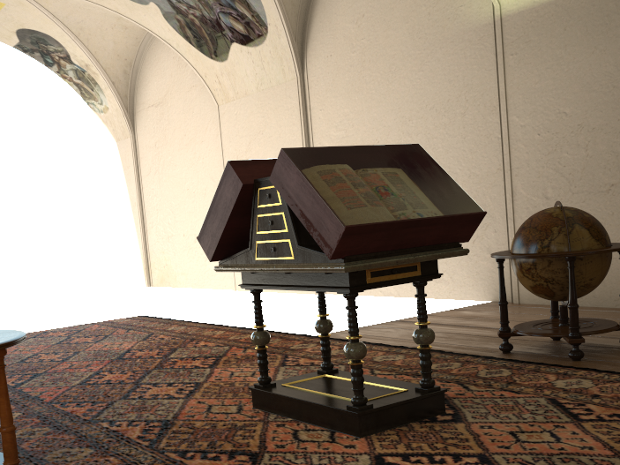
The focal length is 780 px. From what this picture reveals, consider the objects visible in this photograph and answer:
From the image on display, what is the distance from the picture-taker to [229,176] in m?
5.75

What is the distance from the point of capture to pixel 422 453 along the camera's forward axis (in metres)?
4.69

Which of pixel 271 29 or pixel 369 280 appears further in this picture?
pixel 271 29

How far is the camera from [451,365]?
23.8ft

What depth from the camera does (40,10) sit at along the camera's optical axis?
60.7 feet

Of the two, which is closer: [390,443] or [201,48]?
[390,443]

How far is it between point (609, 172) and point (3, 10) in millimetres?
14880

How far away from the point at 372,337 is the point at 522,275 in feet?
7.82

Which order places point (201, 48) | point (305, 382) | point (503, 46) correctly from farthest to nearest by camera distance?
1. point (201, 48)
2. point (503, 46)
3. point (305, 382)

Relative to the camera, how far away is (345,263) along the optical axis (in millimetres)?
4913

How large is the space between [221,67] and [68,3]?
14.5 feet

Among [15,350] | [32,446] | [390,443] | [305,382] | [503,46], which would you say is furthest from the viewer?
[503,46]

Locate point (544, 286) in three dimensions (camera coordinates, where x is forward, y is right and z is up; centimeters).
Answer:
(746, 218, -51)

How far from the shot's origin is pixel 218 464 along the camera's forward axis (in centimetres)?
475

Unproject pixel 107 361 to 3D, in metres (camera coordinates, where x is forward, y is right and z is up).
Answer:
(9.09, -2.41, -1.53)

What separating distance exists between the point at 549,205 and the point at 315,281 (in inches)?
254

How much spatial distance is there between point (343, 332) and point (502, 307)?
2751 mm

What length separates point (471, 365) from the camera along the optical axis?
7166 mm

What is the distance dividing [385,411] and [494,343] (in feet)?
11.3

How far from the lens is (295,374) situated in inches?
292

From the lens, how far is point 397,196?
5.24 m

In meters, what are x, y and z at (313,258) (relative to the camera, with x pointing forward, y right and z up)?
(5.18, 0.02, -0.18)
